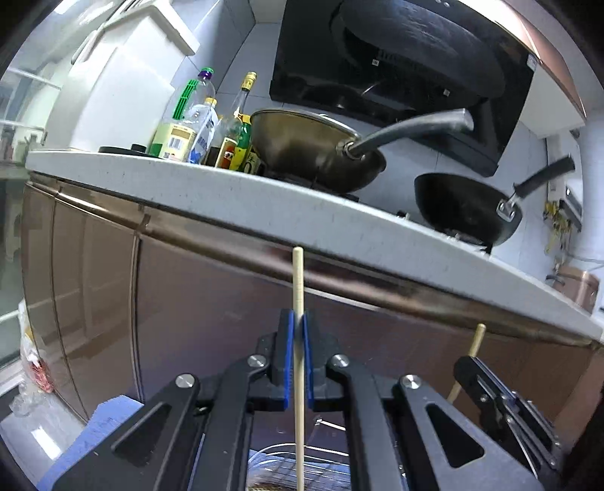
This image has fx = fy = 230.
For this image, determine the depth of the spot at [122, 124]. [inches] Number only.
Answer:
11.5
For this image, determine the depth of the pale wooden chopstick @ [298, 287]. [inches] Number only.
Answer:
4.8
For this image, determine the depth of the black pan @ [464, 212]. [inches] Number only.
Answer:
15.4
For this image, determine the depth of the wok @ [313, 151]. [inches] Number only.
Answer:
15.6
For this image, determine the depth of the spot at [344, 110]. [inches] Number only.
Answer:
25.5
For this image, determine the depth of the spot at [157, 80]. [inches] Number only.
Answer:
12.6
